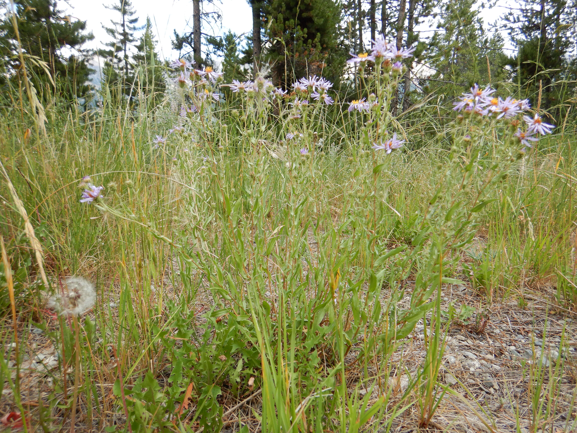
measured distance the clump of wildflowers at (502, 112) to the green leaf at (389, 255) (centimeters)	20.8
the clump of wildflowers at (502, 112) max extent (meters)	0.112
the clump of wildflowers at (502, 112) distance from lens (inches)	17.2
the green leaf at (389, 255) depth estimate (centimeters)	46.2
